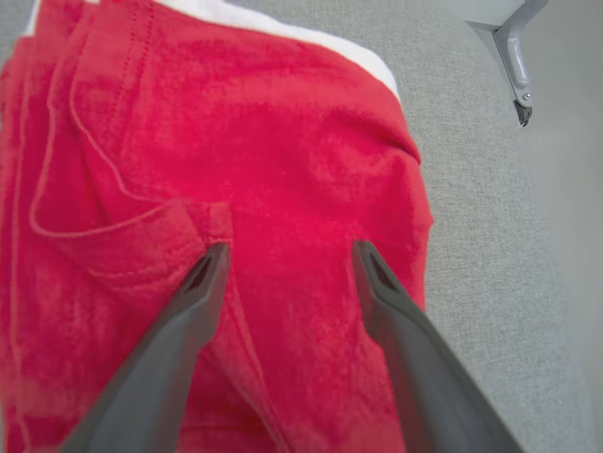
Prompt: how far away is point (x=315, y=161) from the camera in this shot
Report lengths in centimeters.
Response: 12.8 cm

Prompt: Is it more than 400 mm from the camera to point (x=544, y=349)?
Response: No

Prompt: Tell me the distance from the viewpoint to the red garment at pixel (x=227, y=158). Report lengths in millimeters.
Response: 121 mm

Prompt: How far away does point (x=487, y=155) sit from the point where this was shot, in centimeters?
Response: 20.4 cm

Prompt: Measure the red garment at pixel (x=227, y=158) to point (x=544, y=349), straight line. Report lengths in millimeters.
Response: 205 mm

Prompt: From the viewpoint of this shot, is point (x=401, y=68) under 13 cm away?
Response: No

